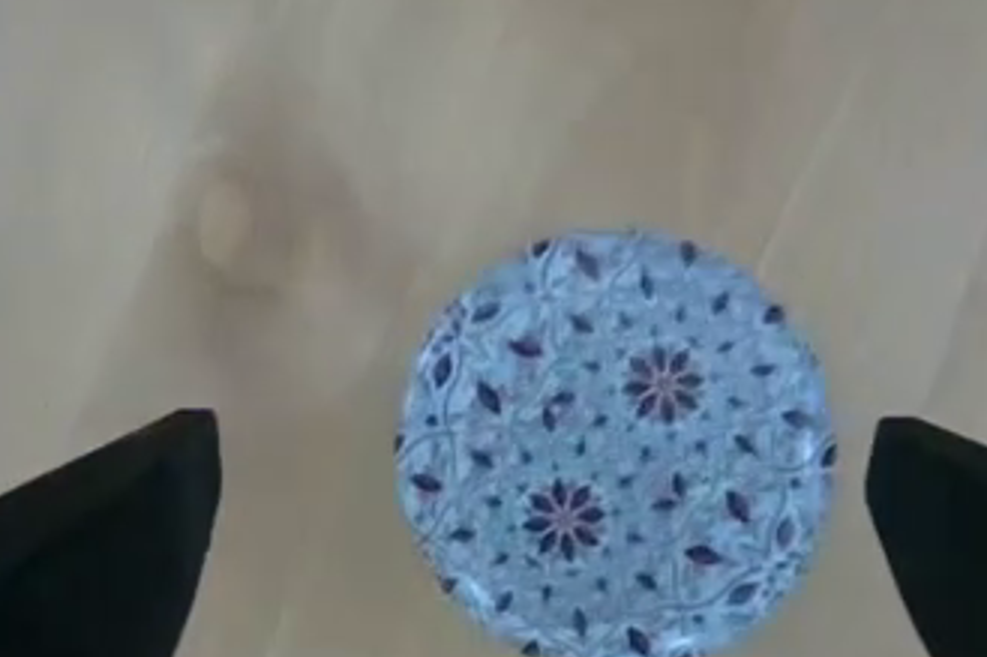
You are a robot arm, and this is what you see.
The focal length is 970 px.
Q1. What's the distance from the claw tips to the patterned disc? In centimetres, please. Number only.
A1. 3.0

